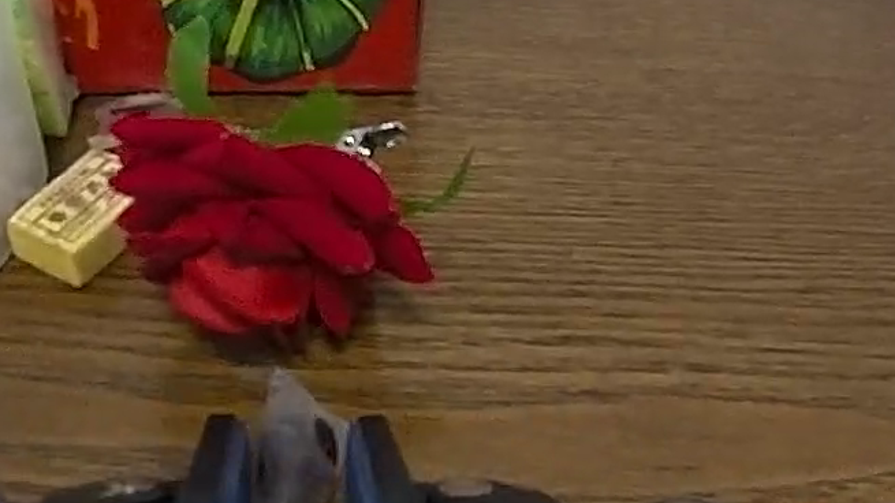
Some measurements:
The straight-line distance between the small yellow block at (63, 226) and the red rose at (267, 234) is six centimetres.
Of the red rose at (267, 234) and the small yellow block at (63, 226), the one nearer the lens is the red rose.
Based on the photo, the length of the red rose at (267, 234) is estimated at six centimetres.
